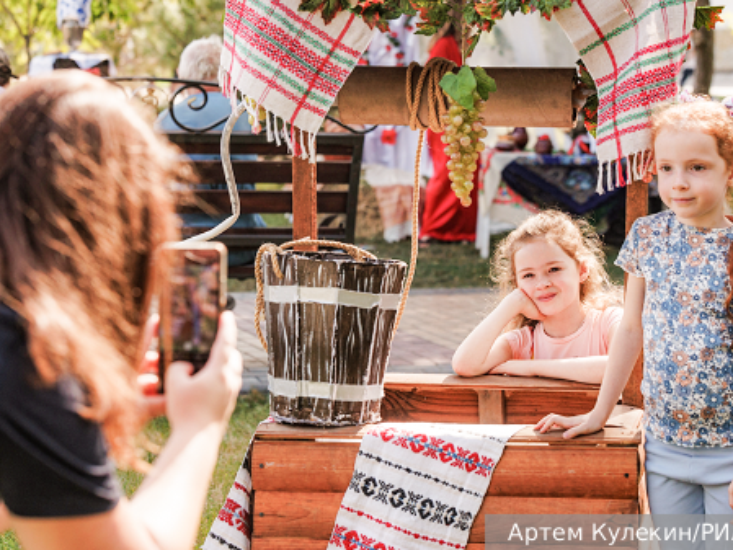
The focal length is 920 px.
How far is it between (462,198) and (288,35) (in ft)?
1.97

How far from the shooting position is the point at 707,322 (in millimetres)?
2102

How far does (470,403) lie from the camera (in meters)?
2.73

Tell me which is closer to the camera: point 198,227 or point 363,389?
point 363,389

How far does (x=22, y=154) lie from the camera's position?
3.51 feet

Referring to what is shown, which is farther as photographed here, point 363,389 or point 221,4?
point 221,4

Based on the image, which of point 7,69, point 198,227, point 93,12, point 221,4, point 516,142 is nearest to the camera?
point 198,227

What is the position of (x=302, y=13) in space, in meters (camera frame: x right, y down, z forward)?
(-0.16, -0.65, 2.31)

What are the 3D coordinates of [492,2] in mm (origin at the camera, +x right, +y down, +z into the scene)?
(301, -652, 2205)

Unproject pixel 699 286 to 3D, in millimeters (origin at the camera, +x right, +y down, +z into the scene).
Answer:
(763, 26, 2106)

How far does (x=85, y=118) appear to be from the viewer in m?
1.09

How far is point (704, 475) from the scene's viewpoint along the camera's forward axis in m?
2.13

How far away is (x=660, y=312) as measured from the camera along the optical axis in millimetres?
2171

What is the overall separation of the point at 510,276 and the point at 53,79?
210cm

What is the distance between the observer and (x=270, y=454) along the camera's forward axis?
2.25 metres

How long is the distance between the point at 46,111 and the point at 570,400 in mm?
1913

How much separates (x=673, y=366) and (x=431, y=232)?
6.48 metres

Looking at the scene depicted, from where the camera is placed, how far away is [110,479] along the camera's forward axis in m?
1.06

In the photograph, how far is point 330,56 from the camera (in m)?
2.35

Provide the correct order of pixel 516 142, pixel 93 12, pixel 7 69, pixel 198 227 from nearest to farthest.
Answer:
pixel 198 227, pixel 7 69, pixel 516 142, pixel 93 12

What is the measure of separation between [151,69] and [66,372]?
14526 millimetres

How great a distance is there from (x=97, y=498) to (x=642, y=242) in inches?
62.4

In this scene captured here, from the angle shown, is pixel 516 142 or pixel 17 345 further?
pixel 516 142
